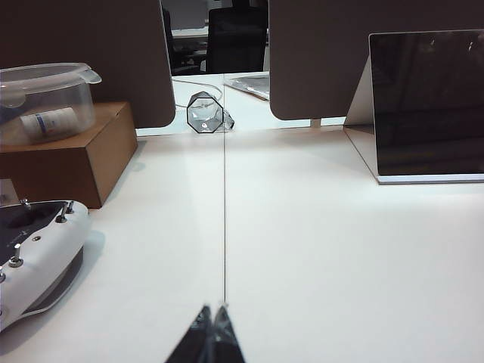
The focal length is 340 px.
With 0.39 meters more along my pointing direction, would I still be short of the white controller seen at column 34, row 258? no
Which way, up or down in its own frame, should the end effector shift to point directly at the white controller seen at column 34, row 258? down
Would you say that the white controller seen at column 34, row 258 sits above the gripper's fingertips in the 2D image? yes
